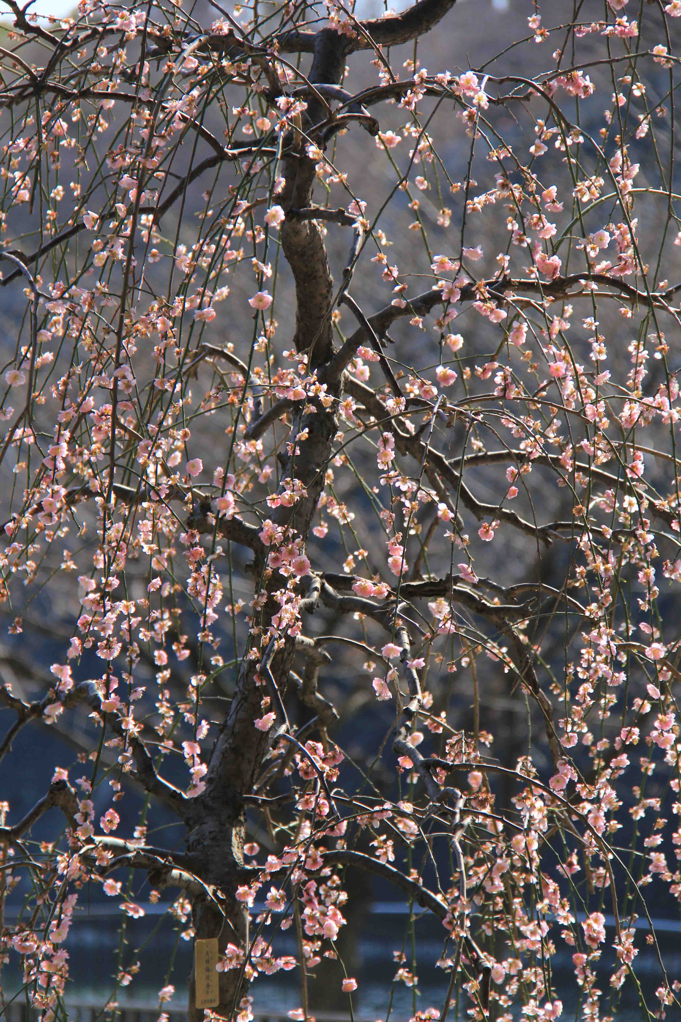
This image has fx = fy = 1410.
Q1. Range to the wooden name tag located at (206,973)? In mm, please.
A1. 2437 mm

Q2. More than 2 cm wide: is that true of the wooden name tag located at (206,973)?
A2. yes

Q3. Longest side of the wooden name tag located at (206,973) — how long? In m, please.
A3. 0.115 m

